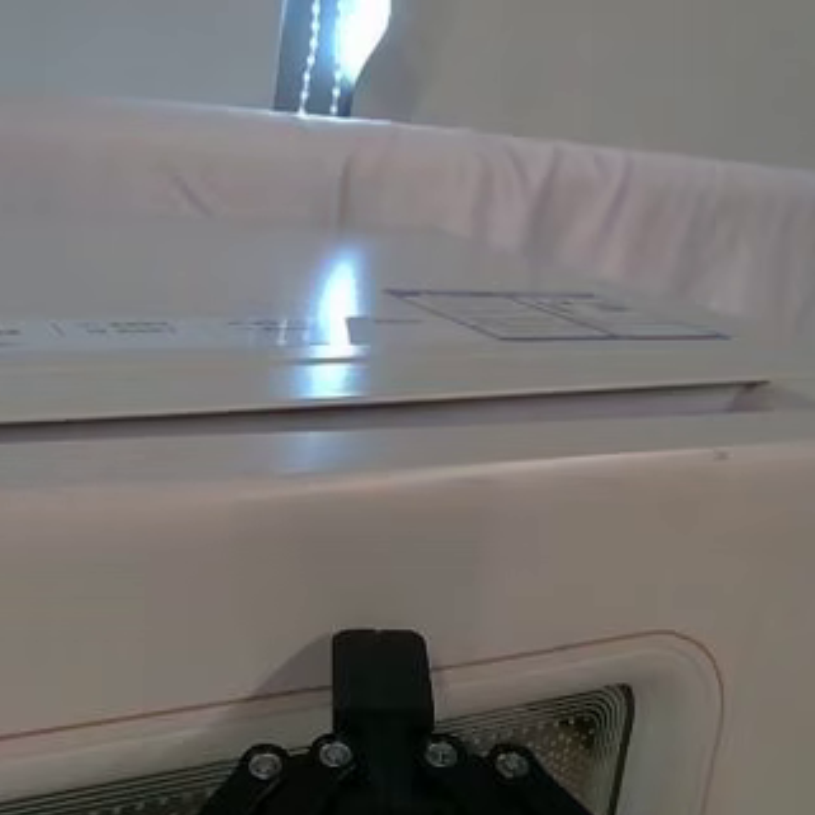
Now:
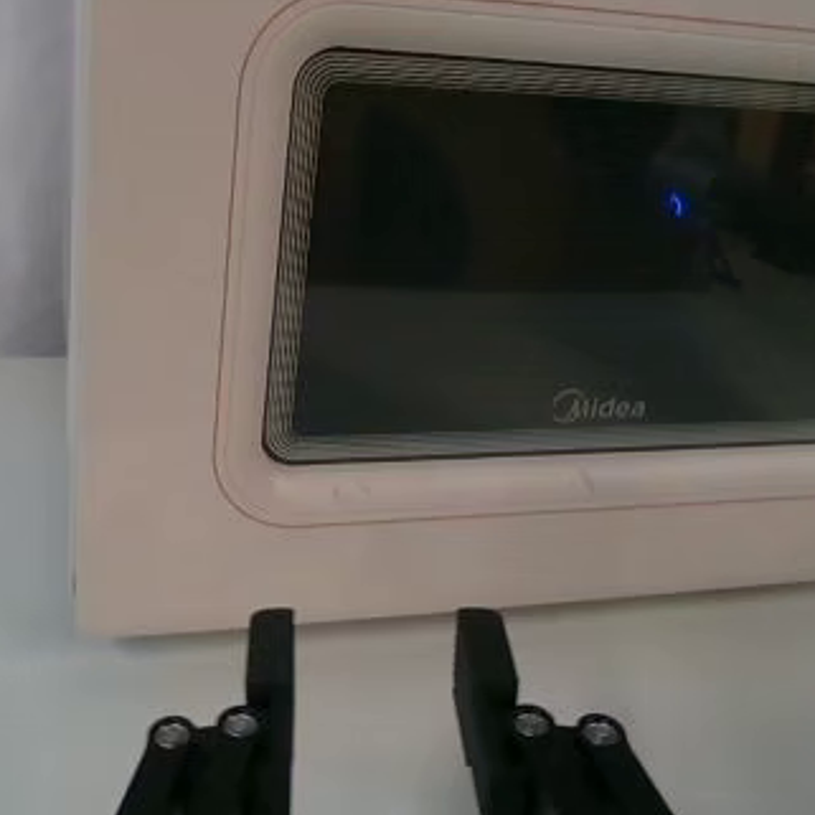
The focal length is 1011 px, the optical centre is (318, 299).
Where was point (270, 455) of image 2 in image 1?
out of view
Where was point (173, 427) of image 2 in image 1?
out of view
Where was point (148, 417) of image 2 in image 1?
out of view
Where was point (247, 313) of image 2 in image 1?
out of view
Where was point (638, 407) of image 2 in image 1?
out of view
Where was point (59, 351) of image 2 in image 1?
out of view
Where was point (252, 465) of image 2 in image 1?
out of view
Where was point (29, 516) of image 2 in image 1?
out of view
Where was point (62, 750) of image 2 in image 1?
out of view
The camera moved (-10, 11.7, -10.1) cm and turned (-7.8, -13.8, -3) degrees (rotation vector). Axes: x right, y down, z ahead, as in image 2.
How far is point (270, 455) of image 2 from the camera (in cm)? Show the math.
Same point in image 1: out of view, so can't triangulate
Estimated depth ~ 30.2 cm
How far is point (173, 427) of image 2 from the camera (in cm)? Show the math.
Same point in image 1: out of view, so can't triangulate
Estimated depth ~ 28.6 cm
